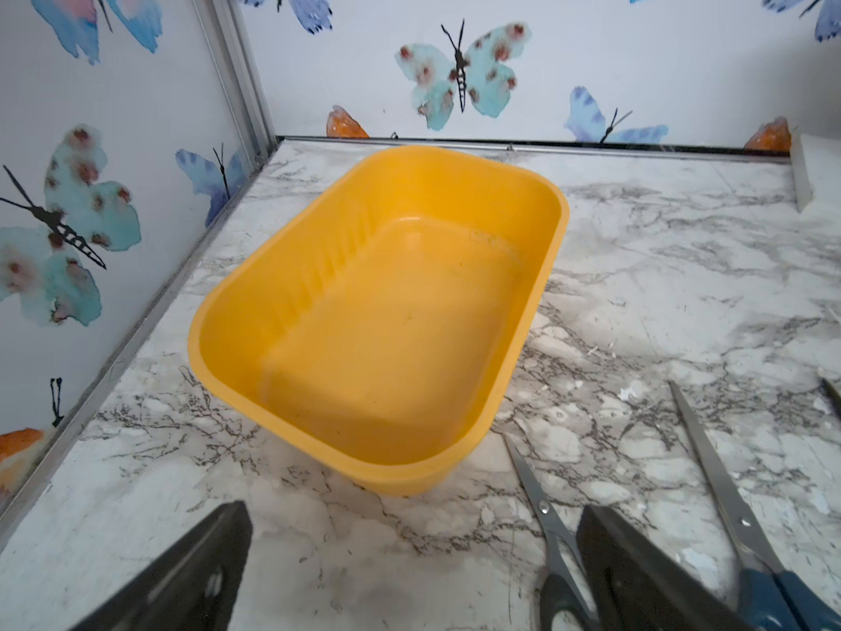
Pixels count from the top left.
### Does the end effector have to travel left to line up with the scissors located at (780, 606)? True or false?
false

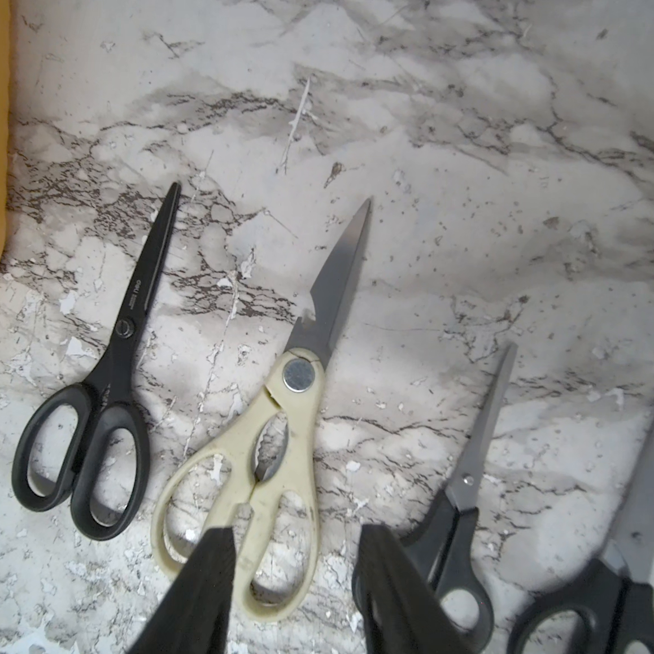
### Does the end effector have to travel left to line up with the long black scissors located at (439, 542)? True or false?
false

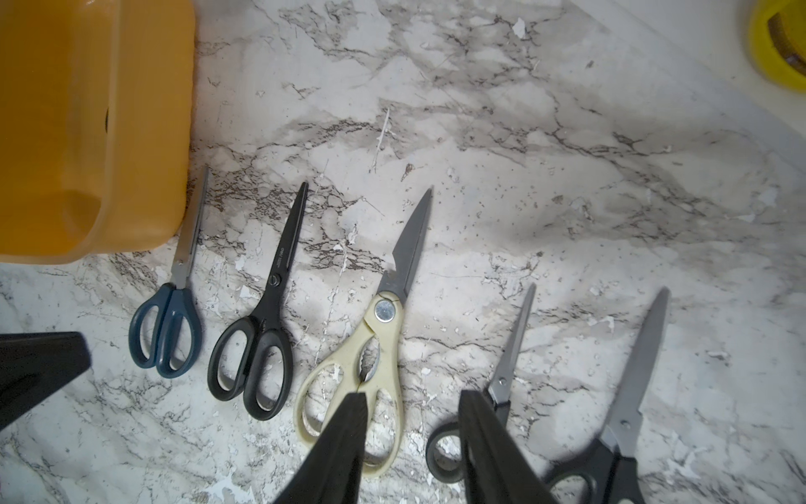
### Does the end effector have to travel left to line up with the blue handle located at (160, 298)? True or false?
true

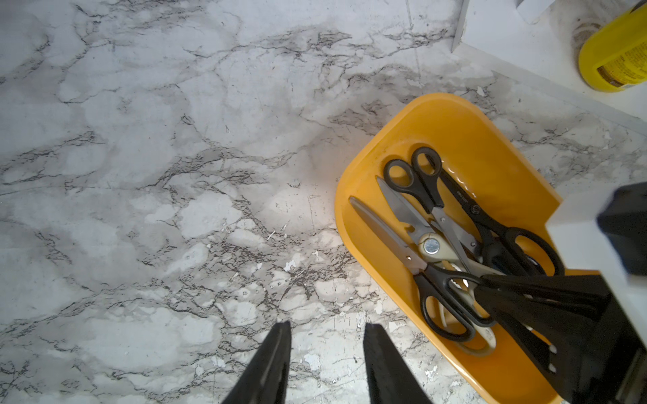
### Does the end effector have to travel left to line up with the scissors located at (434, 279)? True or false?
false

